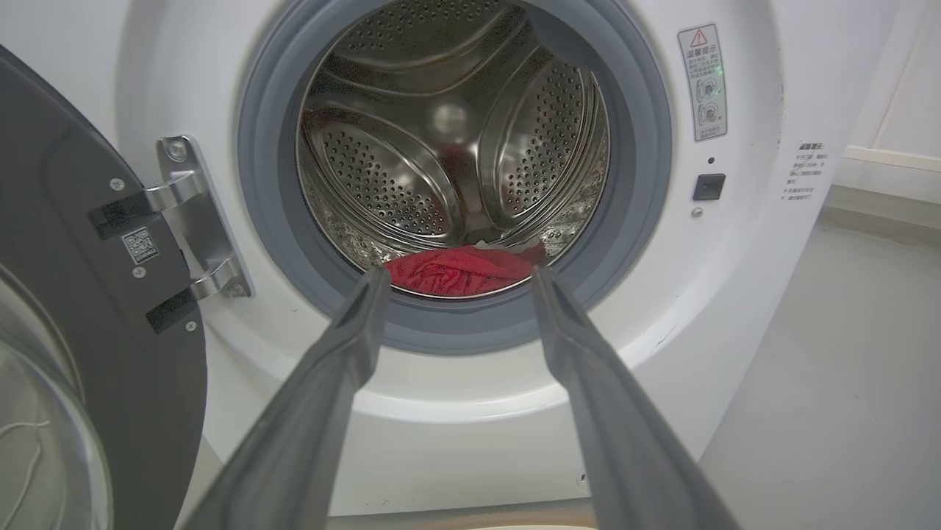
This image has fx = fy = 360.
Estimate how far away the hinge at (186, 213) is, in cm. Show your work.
True size ≈ 12.3 cm
Opposite edges: (159, 140), (216, 292)
Size in the image = √((216 - 159)² + (292 - 140)²) = 162 px
Depth = focal length · true size / size in the image = 360 · 12.3 / 162 = 27.3 cm
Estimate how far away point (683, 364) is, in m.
0.38
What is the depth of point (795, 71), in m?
0.24
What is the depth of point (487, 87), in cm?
61.2
